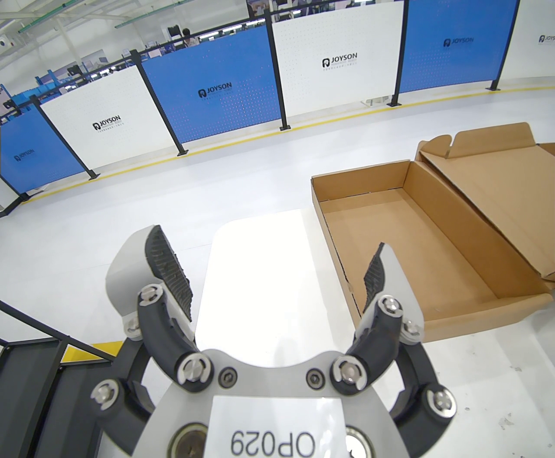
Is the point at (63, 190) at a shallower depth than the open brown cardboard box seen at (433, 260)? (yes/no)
no
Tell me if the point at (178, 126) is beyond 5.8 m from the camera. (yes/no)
no
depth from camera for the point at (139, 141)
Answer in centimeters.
about 238.1 cm
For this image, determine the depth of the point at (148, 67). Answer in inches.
about 75.5 in
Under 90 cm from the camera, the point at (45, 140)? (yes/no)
no
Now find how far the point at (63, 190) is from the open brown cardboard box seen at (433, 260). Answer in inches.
about 146.5 in
